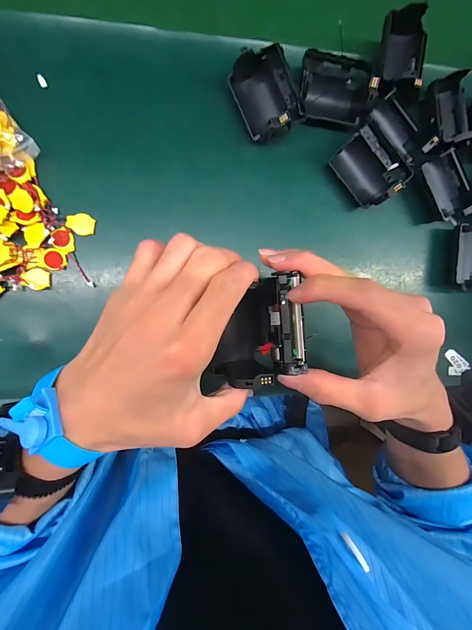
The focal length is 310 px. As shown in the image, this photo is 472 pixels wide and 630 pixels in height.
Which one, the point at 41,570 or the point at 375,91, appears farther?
the point at 375,91

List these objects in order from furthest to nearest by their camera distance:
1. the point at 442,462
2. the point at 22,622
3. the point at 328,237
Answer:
1. the point at 328,237
2. the point at 442,462
3. the point at 22,622

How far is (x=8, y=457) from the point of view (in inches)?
7.29

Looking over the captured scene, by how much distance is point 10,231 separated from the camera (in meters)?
0.276

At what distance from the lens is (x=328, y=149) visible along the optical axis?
32.9cm

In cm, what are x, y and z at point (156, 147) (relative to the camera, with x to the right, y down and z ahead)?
(-7.7, -16.3, 30.1)

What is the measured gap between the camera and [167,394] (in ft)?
0.532

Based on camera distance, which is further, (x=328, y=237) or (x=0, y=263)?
(x=328, y=237)

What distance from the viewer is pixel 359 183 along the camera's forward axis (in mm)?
334

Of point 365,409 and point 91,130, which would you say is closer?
point 365,409

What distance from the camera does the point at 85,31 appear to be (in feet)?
0.953

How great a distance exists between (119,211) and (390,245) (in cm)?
29.4

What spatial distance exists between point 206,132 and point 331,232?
0.542 feet

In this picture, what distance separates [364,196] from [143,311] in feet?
0.942

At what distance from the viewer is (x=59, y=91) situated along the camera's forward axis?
0.941ft

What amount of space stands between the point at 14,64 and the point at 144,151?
0.128 meters

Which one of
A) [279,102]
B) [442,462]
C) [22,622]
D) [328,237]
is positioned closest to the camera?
[22,622]

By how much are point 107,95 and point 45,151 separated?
7.9 centimetres

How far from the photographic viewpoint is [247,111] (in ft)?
0.994

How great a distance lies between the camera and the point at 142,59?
291 mm

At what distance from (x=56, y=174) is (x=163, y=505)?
0.300 meters

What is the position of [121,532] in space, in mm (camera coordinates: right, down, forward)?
(-74, 140, 200)

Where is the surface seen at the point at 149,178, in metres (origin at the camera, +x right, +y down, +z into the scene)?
(-0.085, -0.133, 0.303)
